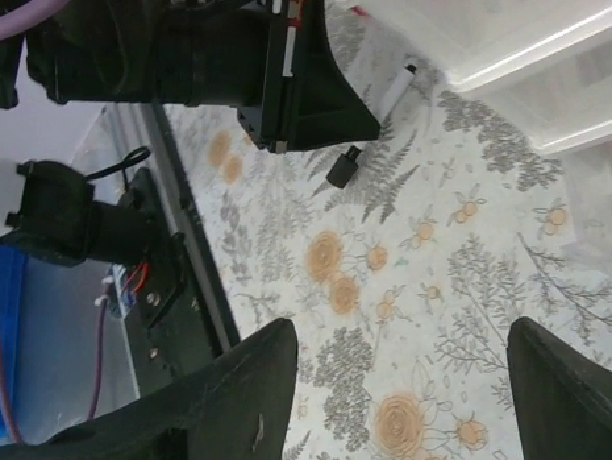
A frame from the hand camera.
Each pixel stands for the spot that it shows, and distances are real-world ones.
Quick check: how far is the spot at pixel [11, 334] from the spot at pixel [11, 70]? No need to be exact. Answer in a sentence.

I'd say 28 inches.

Please compare the spot at pixel [438, 289] and the spot at pixel [538, 447] and say which is nearer to the camera. Answer in a sentence.

The spot at pixel [538, 447] is the nearer one.

I want to know how far the spot at pixel [236, 323] is from the spot at pixel [438, 289]. No need to be exact. Answer in a sentence.

It comes to 9 inches.

Which would the camera see as farther away: the spot at pixel [519, 297] or the spot at pixel [236, 323]? Answer in a sentence.

It would be the spot at pixel [236, 323].

Do you think the spot at pixel [11, 334] or the spot at pixel [11, 70] is closer to the camera? Answer in a sentence.

The spot at pixel [11, 70] is the nearer one.

